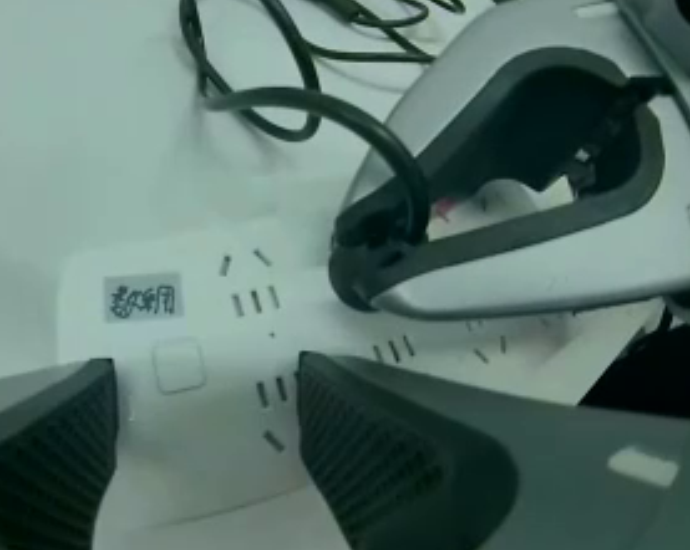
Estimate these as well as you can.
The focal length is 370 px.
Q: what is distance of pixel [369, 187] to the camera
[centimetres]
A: Roughly 10.7 cm
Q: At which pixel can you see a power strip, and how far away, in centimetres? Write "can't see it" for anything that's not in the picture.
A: [210, 299], 11.2 cm
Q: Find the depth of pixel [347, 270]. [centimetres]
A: Roughly 12.7 cm
